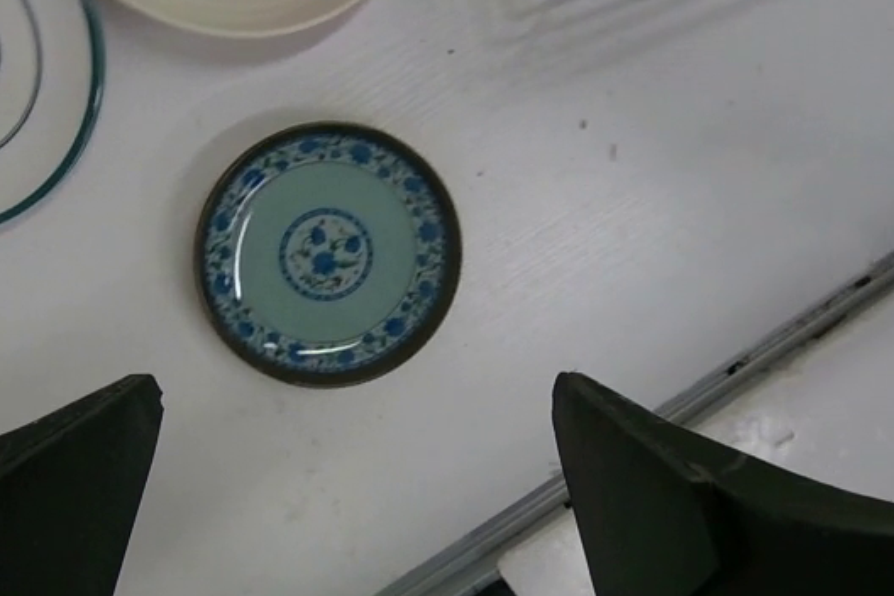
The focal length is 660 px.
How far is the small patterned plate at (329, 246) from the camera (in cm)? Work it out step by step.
Real size ≈ 14.7 cm
Opposite edges: (197, 254), (459, 254)
Apparent size = 459 − 197 = 262 px
Distance from the camera = focal length × real size / apparent size = 660 × 14.7 / 262 = 37.0 cm
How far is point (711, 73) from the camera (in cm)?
40.8
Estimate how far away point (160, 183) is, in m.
0.357
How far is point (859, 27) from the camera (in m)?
0.421
